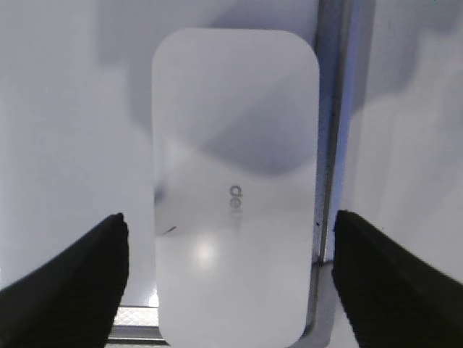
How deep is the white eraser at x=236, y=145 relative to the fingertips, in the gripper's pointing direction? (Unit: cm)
2.5 cm
